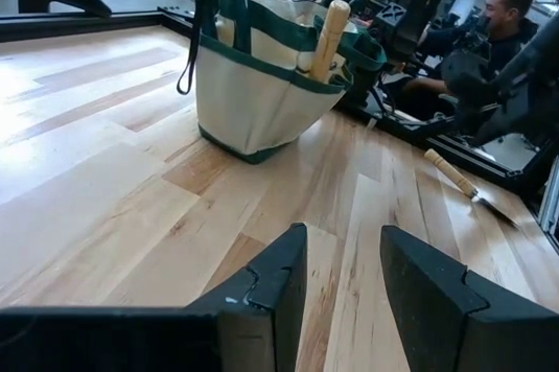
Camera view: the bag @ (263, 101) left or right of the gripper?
left
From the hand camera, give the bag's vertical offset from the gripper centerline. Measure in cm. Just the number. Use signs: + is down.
-2.2
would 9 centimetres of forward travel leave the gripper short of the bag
yes
